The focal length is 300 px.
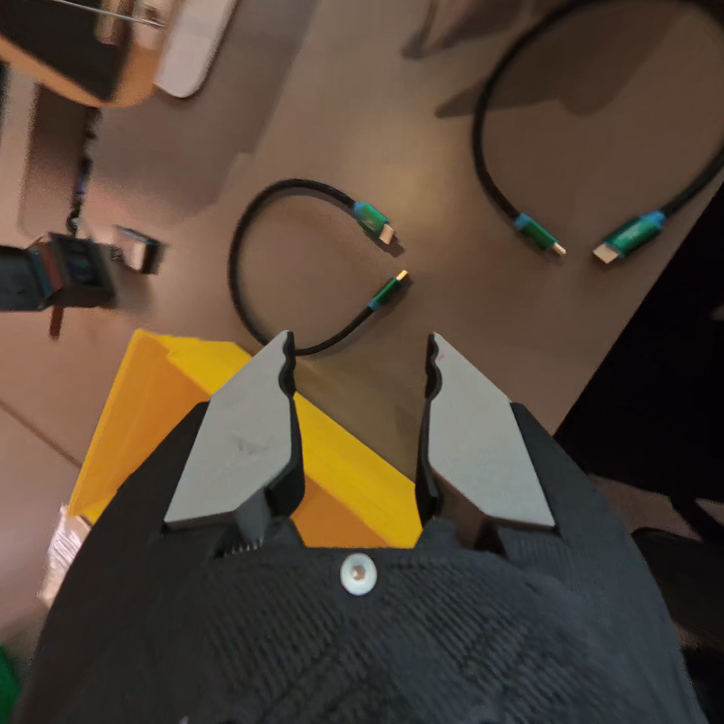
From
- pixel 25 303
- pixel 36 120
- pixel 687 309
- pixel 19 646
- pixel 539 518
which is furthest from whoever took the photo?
pixel 19 646

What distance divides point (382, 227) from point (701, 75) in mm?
225

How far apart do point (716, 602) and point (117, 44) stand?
66.3cm

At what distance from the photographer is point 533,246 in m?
0.238

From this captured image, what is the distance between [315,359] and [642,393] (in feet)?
1.190

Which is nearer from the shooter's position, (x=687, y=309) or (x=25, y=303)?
(x=687, y=309)

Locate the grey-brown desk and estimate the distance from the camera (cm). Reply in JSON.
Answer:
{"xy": [498, 324], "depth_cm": 25.2}

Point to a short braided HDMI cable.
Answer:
[250,219]

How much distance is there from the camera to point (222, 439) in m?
0.079

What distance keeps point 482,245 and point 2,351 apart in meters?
0.686

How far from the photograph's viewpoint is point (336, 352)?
29.9 centimetres

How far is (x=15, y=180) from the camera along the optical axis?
41.0 cm

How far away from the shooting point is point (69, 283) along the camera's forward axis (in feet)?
1.093

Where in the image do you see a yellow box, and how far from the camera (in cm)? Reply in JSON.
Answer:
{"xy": [164, 395], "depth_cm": 29.9}

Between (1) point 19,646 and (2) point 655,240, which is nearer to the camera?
(2) point 655,240

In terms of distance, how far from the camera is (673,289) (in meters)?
0.301

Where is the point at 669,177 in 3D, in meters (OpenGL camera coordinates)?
(0.211, 0.127, -0.208)

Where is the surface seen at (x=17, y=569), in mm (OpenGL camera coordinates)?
(-596, -359, -526)

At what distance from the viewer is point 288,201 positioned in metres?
0.296

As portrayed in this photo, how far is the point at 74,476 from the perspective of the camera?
1.462 ft
